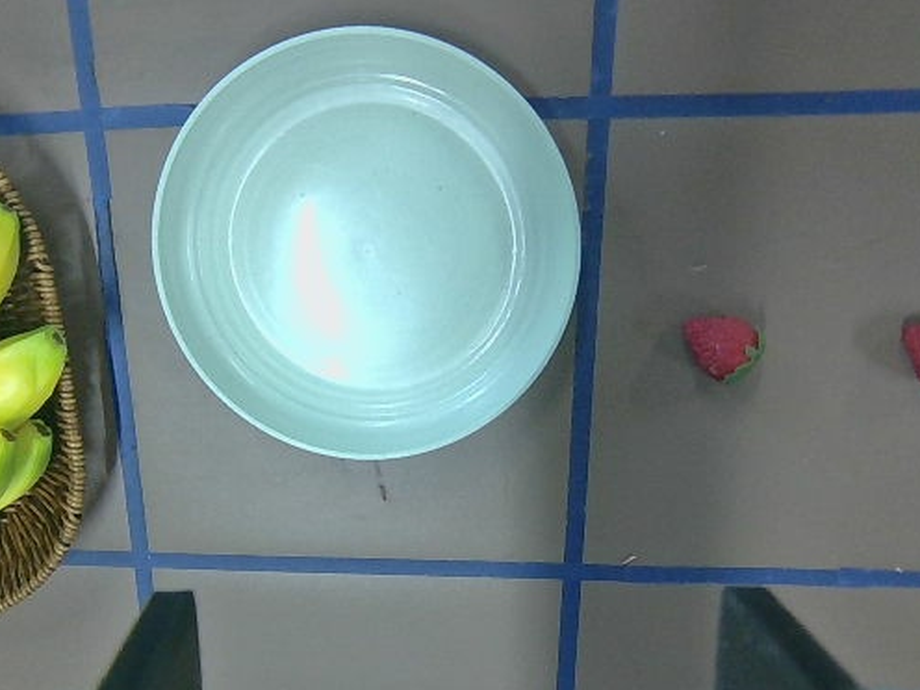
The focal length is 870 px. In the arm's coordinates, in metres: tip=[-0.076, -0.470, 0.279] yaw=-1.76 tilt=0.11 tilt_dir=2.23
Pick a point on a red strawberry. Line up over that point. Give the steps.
Red strawberry: at (724, 344)
Going straight down, the gripper lands at: (471, 314)
Error right in the picture ≈ 0.116 m
Error up in the picture ≈ -0.010 m
Picture right, in the arm's axes = (cos(yaw), sin(yaw)) = (cos(-1.76), sin(-1.76)) = (-0.188, -0.982)
Picture up, in the arm's axes = (-sin(yaw), cos(yaw)) = (0.982, -0.188)
Move = error right * picture right + error up * picture up = 0.116 * (-0.188, -0.982) + (-0.010) * (0.982, -0.188) = (-0.032, -0.112) m
New position = tip + move = (-0.076, -0.470) + (-0.032, -0.112) = (-0.108, -0.582) m
Length of the move = sqrt((-0.032)^2 + (-0.112)^2) = 0.116 m
Lined up before moving (within 0.02 m)? 0.116 >= 0.02, so no
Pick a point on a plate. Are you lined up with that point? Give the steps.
Plate: at (366, 208)
Going straight down, the gripper lands at: (471, 314)
Error right in the picture ≈ -0.050 m
Error up in the picture ≈ 0.052 m
Picture right, in the arm's axes = (cos(yaw), sin(yaw)) = (cos(-1.76), sin(-1.76)) = (-0.188, -0.982)
Picture up, in the arm's axes = (-sin(yaw), cos(yaw)) = (0.982, -0.188)
Move = error right * picture right + error up * picture up = -0.050 * (-0.188, -0.982) + 0.052 * (0.982, -0.188) = (0.060, 0.039) m
New position = tip + move = (-0.076, -0.470) + (0.060, 0.039) = (-0.016, -0.431) m
Length of the move = sqrt(0.060^2 + 0.039^2) = 0.072 m
Lined up (within 0.02 m)? 0.072 >= 0.02, so no
